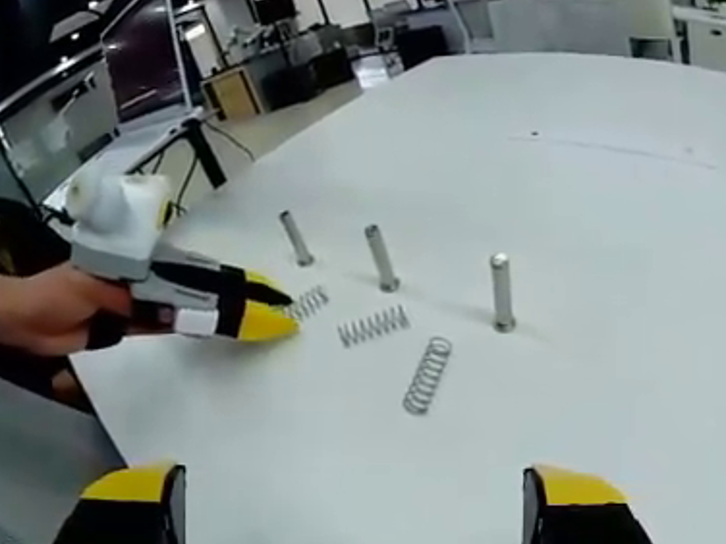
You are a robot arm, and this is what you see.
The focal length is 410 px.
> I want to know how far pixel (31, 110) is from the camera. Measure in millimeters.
3953 mm
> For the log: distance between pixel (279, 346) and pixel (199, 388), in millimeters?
77 mm
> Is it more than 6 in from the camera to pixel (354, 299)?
Yep
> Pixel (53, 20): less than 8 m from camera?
Yep
